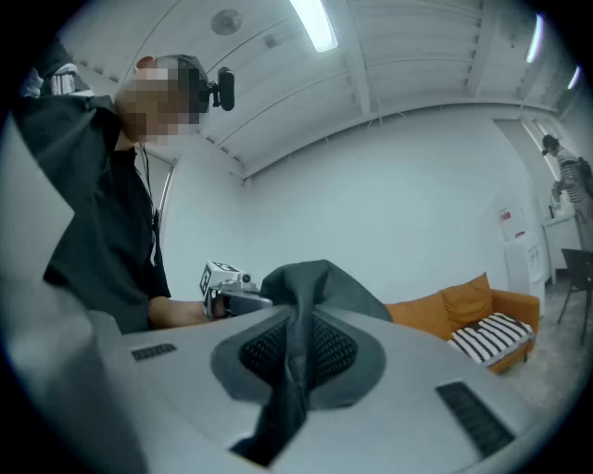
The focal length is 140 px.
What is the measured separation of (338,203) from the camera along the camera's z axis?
1346 mm

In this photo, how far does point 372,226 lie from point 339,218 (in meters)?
0.31

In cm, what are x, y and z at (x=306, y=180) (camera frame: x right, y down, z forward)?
(8.2, -62.7, 154.5)

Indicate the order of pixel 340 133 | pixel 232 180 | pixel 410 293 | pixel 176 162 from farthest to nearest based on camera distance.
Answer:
pixel 232 180 > pixel 340 133 > pixel 176 162 > pixel 410 293

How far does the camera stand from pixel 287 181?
164.4 centimetres

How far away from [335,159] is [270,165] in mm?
920

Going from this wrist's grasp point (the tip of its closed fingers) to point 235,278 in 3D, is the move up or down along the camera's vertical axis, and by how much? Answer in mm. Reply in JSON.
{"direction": "down", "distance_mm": 40}

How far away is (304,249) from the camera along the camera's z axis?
1410mm

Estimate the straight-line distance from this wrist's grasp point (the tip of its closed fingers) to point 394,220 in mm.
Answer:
1321

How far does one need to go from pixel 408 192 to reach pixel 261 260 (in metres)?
1.70

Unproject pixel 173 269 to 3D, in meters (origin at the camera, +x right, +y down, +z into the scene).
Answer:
(-1.021, 0.289, 0.895)

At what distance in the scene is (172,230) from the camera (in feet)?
3.10

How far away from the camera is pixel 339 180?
138.0 centimetres

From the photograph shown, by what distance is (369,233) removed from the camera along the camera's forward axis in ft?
3.87

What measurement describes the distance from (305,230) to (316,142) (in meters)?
1.16

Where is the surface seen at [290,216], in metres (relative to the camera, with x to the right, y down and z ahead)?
(-0.096, -0.204, 1.544)

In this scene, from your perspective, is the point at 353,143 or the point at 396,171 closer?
the point at 396,171

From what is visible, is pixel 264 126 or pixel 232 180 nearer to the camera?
pixel 264 126

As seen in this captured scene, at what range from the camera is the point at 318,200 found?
144.2 centimetres

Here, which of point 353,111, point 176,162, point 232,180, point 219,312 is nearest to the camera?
point 219,312

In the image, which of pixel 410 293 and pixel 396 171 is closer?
pixel 410 293

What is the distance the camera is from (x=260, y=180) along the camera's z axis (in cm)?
183.9

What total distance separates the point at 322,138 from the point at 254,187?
1126mm

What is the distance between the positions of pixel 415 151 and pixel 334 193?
101.1 cm

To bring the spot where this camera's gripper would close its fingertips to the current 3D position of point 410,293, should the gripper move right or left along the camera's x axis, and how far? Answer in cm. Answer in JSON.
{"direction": "right", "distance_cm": 94.1}

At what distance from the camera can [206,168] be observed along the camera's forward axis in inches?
51.08

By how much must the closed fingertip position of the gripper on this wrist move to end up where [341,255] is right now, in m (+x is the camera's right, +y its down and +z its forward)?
(0.397, 0.146, 1.141)
